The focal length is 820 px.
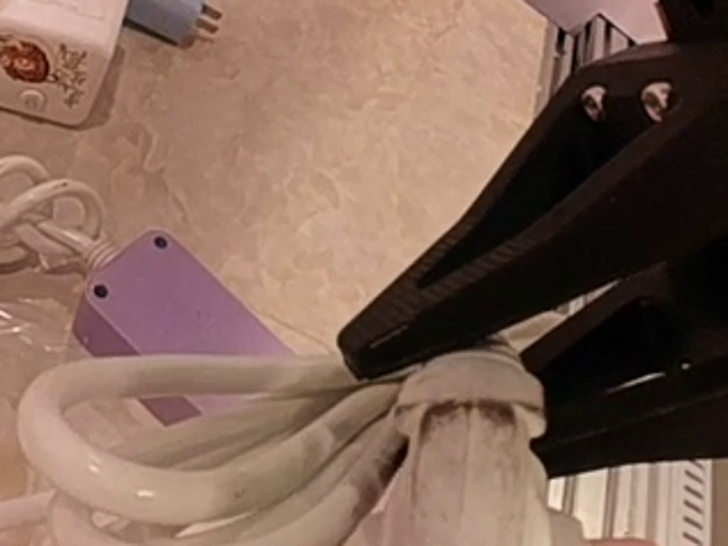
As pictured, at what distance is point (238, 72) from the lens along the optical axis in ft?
1.48

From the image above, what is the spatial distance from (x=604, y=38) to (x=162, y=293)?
0.57 metres

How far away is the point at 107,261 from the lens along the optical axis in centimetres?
33.8

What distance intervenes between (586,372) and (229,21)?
392 millimetres

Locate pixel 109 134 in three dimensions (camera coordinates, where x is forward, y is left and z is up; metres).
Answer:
(0.383, 0.124, 0.068)

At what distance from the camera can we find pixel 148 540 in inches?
3.96

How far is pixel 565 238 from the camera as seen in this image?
108mm

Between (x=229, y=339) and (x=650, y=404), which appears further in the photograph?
(x=229, y=339)

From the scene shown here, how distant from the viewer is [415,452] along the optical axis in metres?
0.10

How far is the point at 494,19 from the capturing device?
0.64 m

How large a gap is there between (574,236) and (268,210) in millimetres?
313

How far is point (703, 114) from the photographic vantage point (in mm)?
100

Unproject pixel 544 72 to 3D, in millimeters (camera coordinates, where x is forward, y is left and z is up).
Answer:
(634, -143, 163)

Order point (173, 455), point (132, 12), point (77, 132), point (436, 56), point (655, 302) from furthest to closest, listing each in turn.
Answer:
1. point (436, 56)
2. point (132, 12)
3. point (77, 132)
4. point (655, 302)
5. point (173, 455)

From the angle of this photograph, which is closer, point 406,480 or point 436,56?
point 406,480

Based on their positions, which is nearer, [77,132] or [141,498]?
[141,498]

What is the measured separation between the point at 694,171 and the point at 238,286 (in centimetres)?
29.3

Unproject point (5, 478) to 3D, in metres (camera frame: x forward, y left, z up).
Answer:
(0.277, 0.134, -0.073)

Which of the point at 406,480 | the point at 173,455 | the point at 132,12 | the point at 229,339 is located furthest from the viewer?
the point at 132,12

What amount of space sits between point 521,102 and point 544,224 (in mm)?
502

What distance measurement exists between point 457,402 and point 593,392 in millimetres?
44

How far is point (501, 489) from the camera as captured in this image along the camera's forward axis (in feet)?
0.29

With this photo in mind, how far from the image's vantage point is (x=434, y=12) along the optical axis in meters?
0.59
